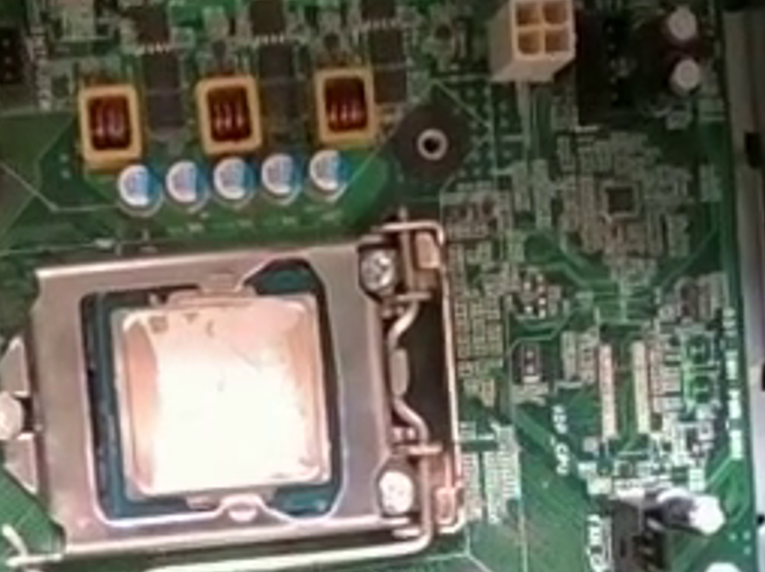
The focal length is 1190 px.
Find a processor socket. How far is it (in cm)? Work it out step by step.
Location: (236, 395)
Edge pixels: (2, 454), (453, 395)
Size in pixels = sqrt((453 - 2)^2 + (454 - 395)^2) = 455 px
Physical size: about 7.3 cm
Depth = focal length * physical size / size in pixels = 1190 * 7.3 / 455 = 19.1 cm
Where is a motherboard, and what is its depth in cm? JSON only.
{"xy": [82, 227], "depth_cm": 18.8}
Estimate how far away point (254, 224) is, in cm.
18.8
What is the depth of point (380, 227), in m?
0.19
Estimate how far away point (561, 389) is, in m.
0.20
